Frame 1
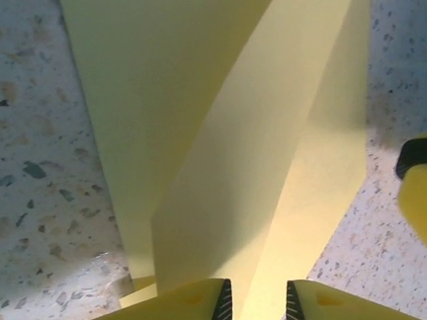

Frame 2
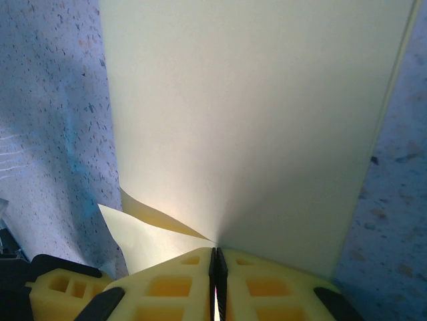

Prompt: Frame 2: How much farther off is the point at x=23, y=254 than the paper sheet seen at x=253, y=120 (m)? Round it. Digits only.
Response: 0.32

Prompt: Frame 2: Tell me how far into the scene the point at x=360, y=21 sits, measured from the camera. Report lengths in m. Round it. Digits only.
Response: 0.05

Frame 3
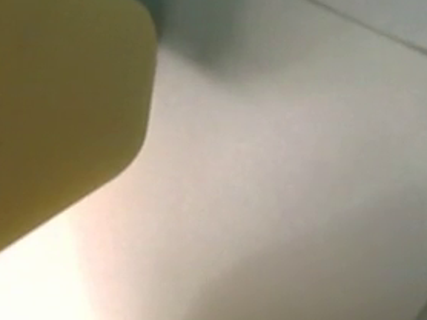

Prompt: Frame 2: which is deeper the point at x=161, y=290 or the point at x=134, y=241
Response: point at x=134, y=241

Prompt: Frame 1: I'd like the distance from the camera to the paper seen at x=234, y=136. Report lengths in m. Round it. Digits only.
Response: 0.11

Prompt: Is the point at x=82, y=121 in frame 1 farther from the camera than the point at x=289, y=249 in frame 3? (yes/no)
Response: yes

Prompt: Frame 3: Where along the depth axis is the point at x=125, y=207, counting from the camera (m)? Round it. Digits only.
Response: 0.08

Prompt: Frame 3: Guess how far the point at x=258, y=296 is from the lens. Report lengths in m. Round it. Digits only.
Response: 0.08

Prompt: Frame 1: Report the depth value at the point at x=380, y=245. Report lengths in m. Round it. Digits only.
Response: 0.17

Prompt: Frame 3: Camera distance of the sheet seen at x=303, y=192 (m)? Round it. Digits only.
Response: 0.07

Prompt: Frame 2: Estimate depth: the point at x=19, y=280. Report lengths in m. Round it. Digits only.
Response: 0.14

